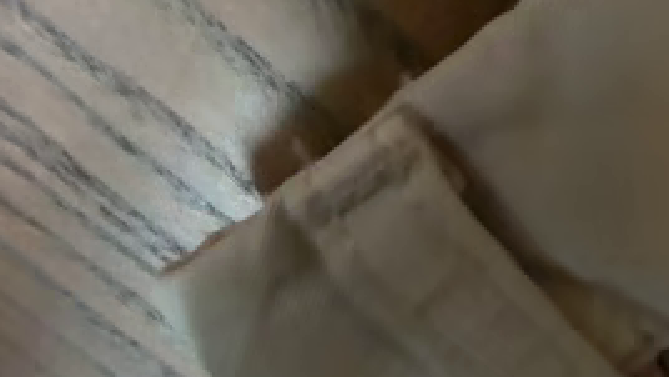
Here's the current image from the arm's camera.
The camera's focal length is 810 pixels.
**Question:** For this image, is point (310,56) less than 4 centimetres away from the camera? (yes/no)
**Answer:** no

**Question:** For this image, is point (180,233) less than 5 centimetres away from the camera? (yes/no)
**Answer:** no

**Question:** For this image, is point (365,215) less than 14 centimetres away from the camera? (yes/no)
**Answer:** yes

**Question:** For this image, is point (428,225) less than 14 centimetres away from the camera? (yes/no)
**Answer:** yes

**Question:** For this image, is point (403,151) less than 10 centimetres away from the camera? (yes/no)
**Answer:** yes

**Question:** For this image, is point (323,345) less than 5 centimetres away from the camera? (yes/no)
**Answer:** no

